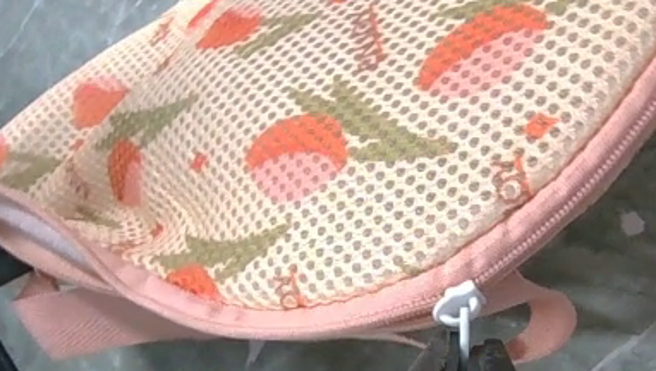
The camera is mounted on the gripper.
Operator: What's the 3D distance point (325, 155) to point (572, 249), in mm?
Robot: Approximately 88mm.
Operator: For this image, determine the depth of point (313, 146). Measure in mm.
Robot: Around 173mm.
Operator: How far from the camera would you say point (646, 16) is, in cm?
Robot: Somewhere near 13.1cm.
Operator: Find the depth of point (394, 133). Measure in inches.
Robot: Looks like 6.3in.
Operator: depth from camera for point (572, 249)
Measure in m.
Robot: 0.213m.
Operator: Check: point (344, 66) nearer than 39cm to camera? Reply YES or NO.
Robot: YES
